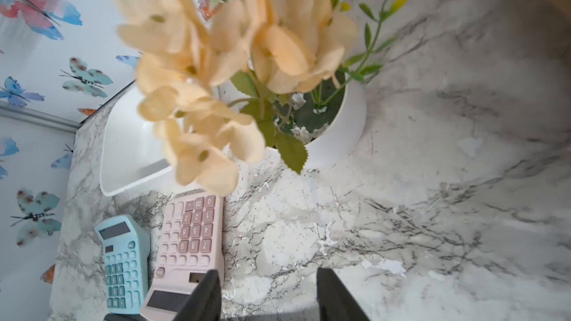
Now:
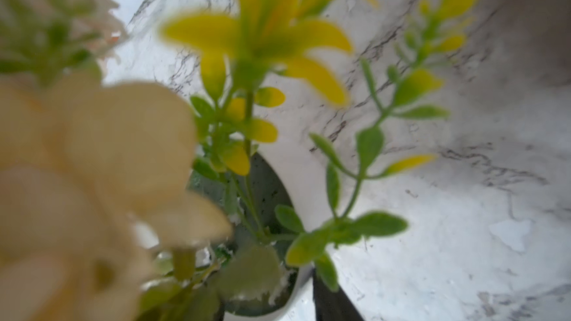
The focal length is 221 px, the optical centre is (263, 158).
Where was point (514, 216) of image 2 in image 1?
[474, 135]
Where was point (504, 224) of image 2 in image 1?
[467, 140]
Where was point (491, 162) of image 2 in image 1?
[467, 101]
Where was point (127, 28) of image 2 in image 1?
out of view
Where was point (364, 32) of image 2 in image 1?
[405, 16]
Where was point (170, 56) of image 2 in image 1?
hidden
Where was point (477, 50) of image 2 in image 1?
[475, 33]
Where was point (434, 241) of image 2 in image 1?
[419, 149]
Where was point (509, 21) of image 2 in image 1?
[498, 18]
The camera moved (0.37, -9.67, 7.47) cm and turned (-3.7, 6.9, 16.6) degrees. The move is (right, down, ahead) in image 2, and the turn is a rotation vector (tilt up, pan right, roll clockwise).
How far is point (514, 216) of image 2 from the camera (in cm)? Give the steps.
In image 1: (474, 135)
Lens distortion: small
With the camera's turn undone = (474, 135) rotated by (3.7, -6.9, -16.6) degrees = (416, 72)
Parallax in y = 72 - 216 = -144 px
Pixels from centre = 72 - 158 = -86 px
Depth = (focal length * move down - pixels from centre * move ahead) / parallax = (221 * (-9.67) - (-86) * 7.47) / (-144) = (-2137.07 - (-642.42)) / (-144) = -1494.65 / (-144) = 10.4 cm
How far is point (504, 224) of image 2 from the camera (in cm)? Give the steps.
In image 1: (467, 140)
Lens distortion: small
With the camera's turn undone = (467, 140) rotated by (3.7, -6.9, -16.6) degrees = (411, 78)
Parallax in y = 78 - 224 = -146 px
Pixels from centre = 78 - 158 = -80 px
Depth = (focal length * move down - pixels from centre * move ahead) / parallax = (221 * (-9.67) - (-80) * 7.47) / (-146) = (-2137.07 - (-597.6)) / (-146) = -1539.47 / (-146) = 10.5 cm
